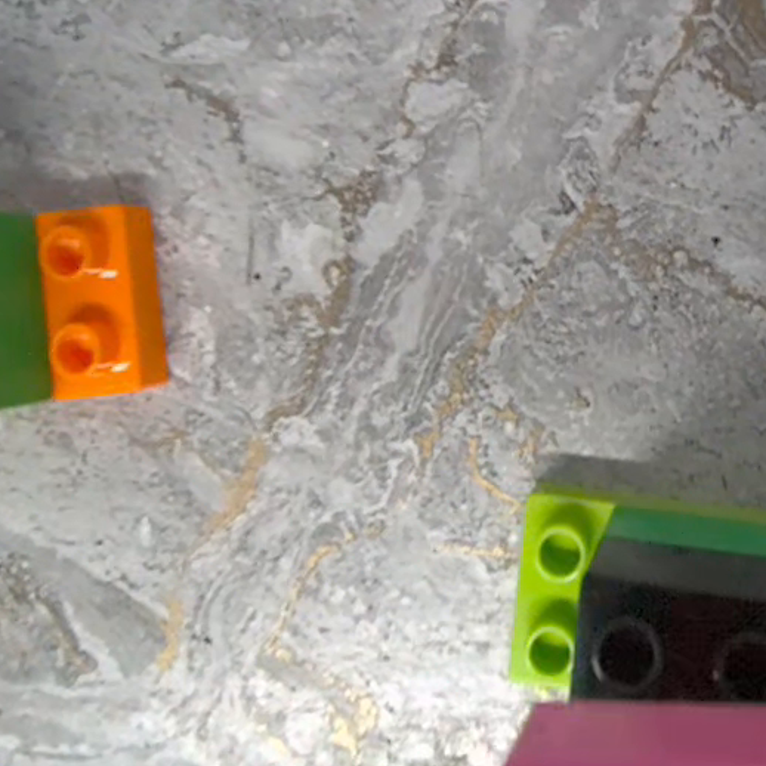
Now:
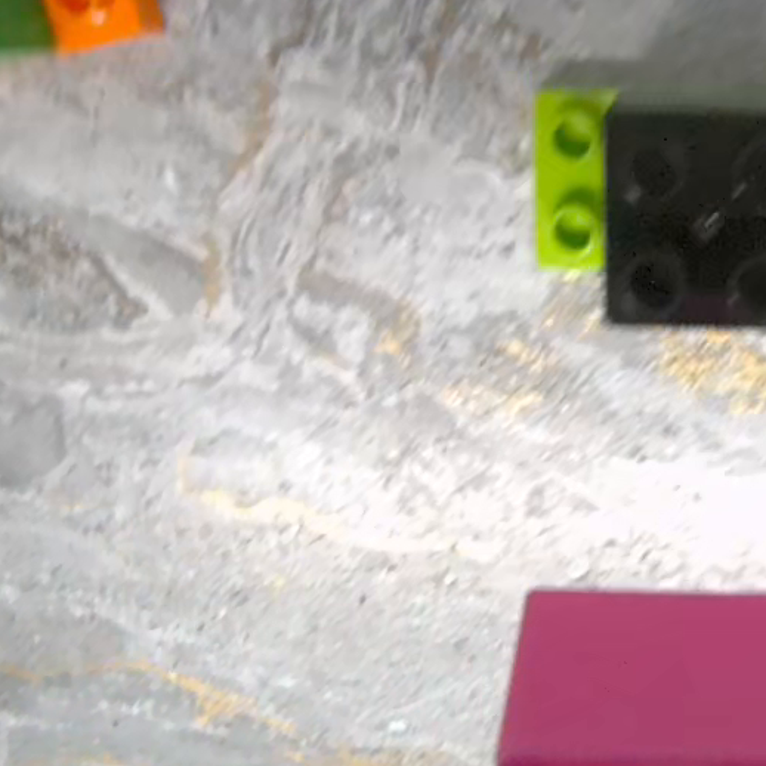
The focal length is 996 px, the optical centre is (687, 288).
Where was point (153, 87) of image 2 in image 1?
[145, 436]
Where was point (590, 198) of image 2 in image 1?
[573, 616]
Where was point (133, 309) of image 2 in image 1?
[82, 663]
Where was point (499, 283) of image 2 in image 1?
[470, 683]
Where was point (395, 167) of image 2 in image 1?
[377, 546]
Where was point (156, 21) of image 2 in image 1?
[159, 373]
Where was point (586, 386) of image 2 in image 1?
out of view
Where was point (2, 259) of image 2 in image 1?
out of view
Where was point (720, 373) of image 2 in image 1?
out of view
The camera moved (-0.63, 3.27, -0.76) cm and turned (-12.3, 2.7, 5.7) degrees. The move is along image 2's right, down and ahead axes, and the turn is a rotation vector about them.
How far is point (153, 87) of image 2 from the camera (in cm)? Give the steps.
Match in image 1: (145, 436)
Lens distortion: small, but non-square pixels can throw off triangulation
Depth by eye ≈ 19.3 cm
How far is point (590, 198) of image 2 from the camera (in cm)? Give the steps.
Match in image 1: (573, 616)
Lens distortion: small, but non-square pixels can throw off triangulation
Depth by eye ≈ 18.7 cm
